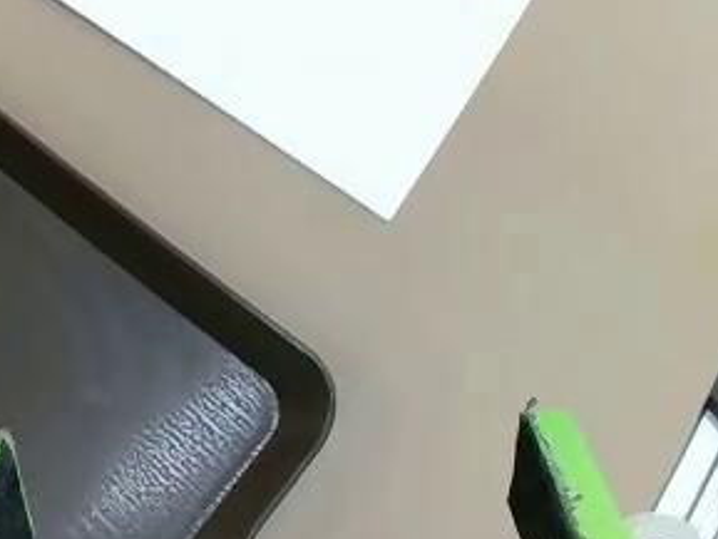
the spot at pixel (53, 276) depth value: 42.1 centimetres
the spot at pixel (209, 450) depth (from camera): 41.5 centimetres
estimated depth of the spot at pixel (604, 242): 49.6 centimetres
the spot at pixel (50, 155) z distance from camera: 41.3 centimetres
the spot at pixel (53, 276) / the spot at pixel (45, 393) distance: 5.8 centimetres
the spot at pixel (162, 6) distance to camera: 48.2 centimetres
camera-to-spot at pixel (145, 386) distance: 41.7 centimetres
